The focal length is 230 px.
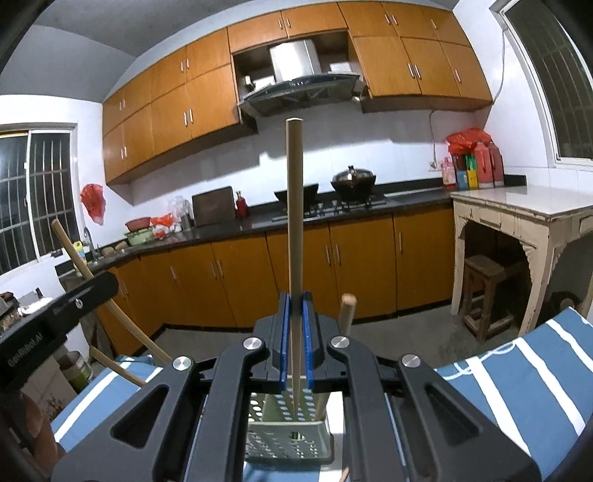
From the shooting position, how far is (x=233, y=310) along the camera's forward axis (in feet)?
5.002

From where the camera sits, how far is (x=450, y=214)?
1.134 meters

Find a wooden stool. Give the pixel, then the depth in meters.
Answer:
(489, 292), 0.794 meters

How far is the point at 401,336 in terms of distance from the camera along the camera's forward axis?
3.923ft

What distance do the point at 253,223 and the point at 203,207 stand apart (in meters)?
0.674

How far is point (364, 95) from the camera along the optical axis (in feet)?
4.516

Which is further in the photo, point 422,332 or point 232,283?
point 232,283

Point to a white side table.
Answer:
(519, 207)

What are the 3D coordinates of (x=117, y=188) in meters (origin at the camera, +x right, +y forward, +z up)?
(-1.914, 1.848, 0.562)

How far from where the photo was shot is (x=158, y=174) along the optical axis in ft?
6.431

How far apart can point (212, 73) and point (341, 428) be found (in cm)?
199.0

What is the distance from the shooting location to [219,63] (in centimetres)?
127.3

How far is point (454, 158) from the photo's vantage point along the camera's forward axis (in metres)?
1.446

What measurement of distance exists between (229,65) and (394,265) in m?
1.806

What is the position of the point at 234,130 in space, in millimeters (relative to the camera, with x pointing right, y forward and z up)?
(-463, 1534, 824)

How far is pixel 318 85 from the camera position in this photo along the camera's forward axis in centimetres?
122.0

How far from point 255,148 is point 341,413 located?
6.120 feet

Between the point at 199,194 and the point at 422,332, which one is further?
the point at 199,194

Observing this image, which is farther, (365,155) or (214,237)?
(365,155)
